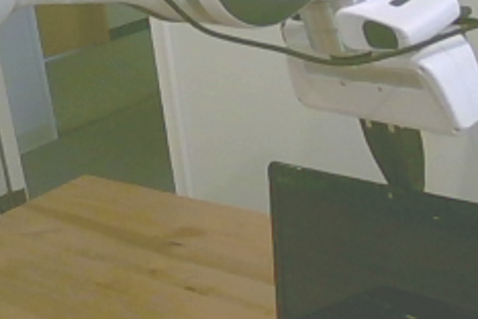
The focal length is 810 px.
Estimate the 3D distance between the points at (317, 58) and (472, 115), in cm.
15.5
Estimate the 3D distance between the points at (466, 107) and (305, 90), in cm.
18.0
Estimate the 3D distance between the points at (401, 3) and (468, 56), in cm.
6.4
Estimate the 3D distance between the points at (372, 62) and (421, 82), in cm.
4.7
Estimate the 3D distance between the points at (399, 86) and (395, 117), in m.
0.034
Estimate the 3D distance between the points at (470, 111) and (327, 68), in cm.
14.3
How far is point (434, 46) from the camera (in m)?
0.602
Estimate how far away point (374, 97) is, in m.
0.675
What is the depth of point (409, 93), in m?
0.637
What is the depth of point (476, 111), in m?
0.613
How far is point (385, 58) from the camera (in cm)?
62.4
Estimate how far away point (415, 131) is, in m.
0.695
